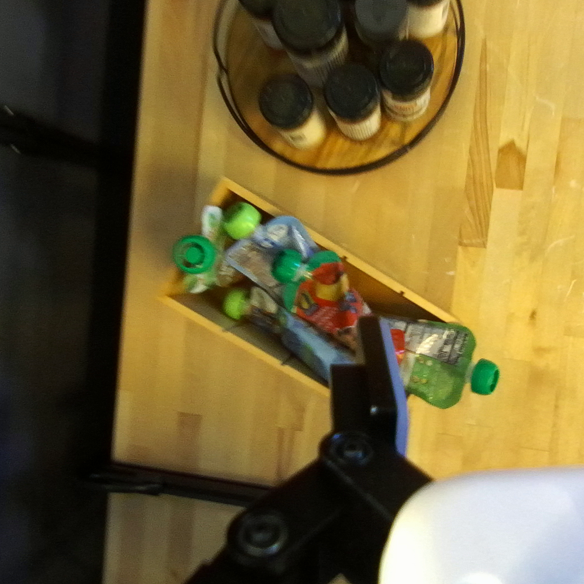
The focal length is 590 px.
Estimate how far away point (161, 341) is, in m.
0.661
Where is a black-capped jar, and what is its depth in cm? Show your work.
Pixel: (309, 20)
Opposite edges: (284, 46), (343, 15)
Size in pixels = √((343 - 284)² + (46 - 15)²) = 67 px
Actual size ≈ 5.1 cm
Distance = focal length · actual size / size in pixels = 590 · 5.1 / 67 = 44.9 cm
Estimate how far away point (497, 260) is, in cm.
60.1
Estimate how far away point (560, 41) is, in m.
0.577
